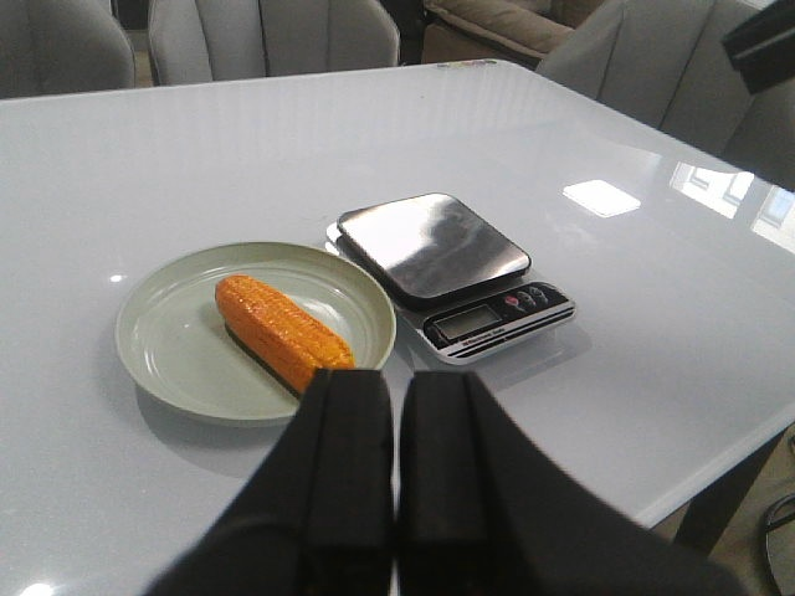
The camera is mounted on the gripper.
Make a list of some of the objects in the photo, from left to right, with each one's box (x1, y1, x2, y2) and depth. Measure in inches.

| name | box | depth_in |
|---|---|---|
| gray chair | [0, 0, 135, 98] | 38.1 |
| light green plate | [116, 242, 395, 426] | 17.5 |
| gray chair | [149, 0, 400, 84] | 42.7 |
| digital kitchen scale | [328, 194, 575, 365] | 19.7 |
| gray chair | [537, 0, 795, 189] | 43.8 |

